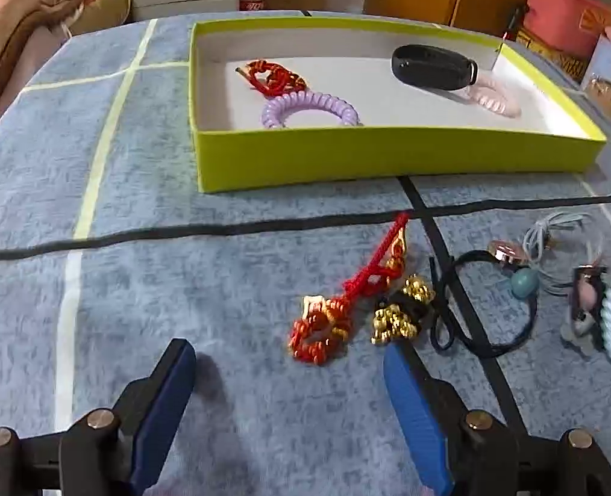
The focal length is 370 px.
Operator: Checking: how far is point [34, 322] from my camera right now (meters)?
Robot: roughly 0.113 m
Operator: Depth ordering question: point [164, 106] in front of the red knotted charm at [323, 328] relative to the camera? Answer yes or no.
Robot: no
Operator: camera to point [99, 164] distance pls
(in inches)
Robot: roughly 6.6 in
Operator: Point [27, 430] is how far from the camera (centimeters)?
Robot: roughly 8.9 cm
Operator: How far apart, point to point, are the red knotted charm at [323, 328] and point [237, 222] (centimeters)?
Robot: roughly 6.0 cm
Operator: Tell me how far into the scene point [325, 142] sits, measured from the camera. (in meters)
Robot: roughly 0.153 m
